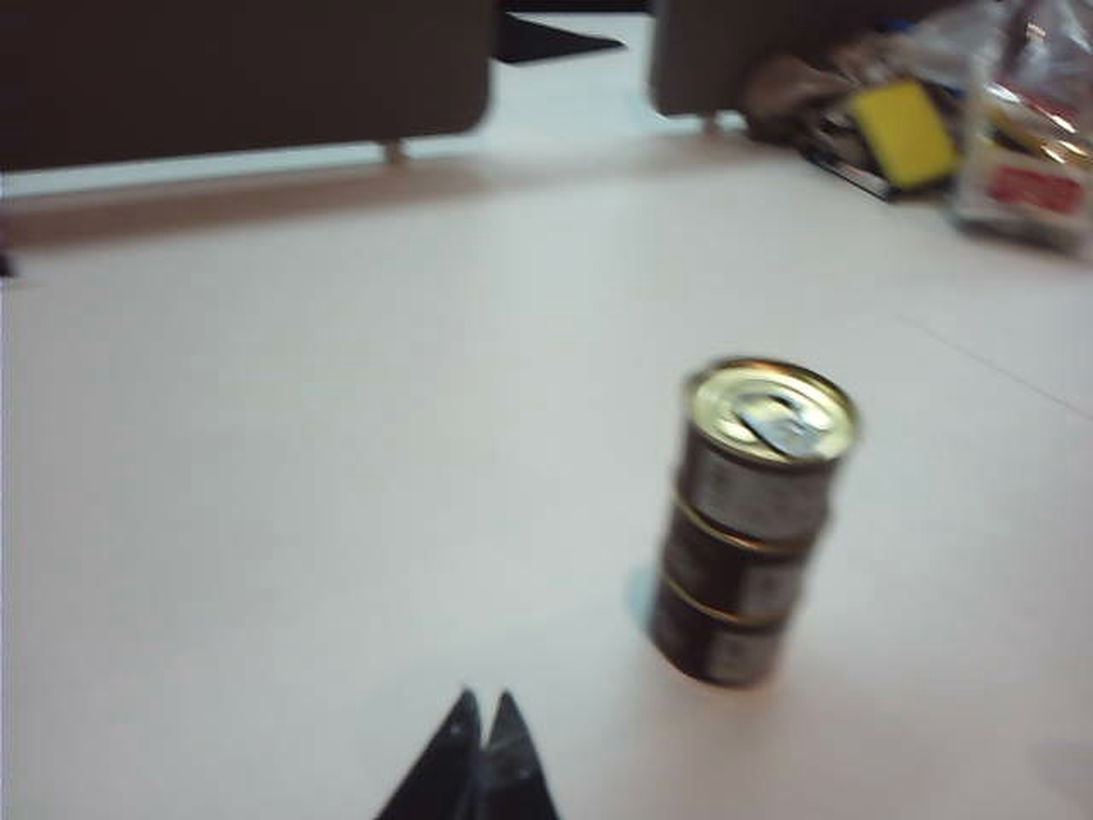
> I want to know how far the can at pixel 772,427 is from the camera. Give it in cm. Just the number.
23.9
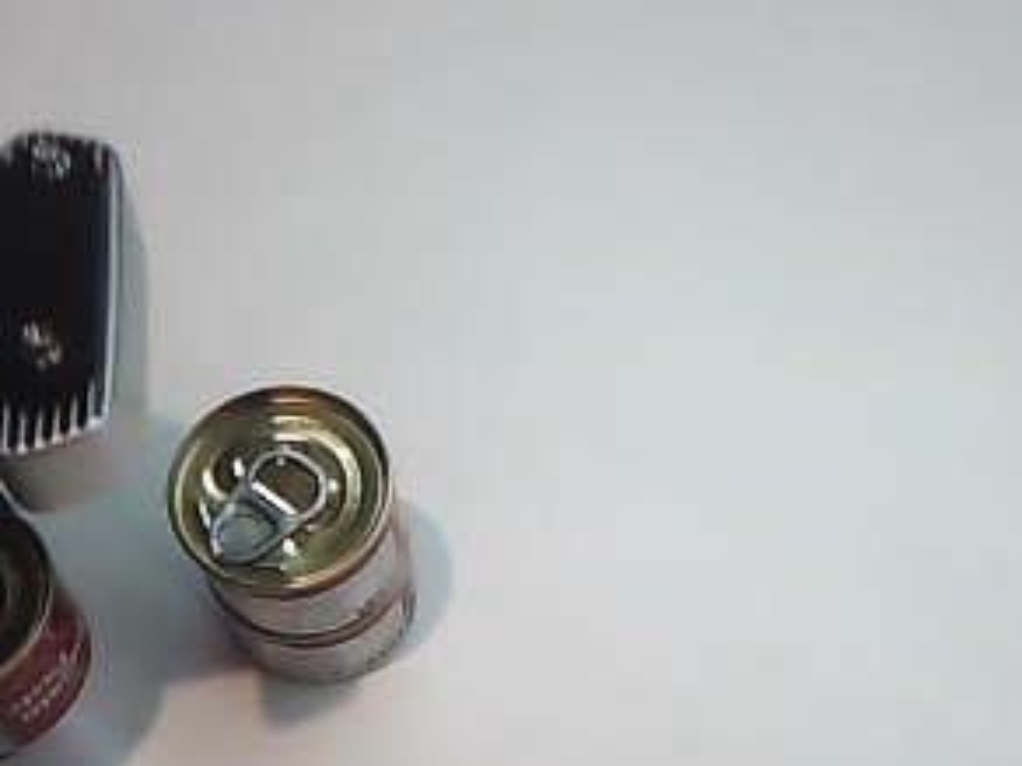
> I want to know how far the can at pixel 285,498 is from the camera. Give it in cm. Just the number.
38.4
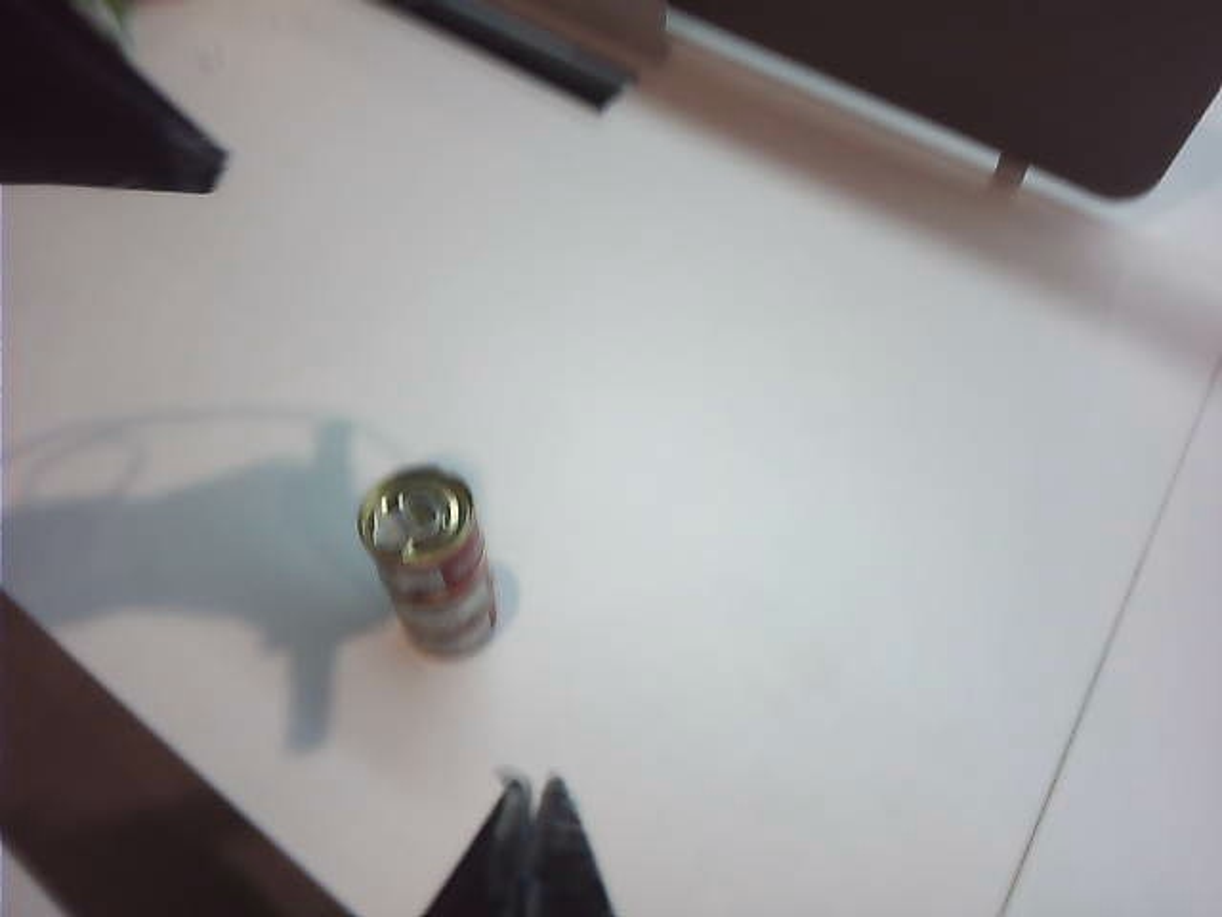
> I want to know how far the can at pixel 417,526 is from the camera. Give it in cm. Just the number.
40.9
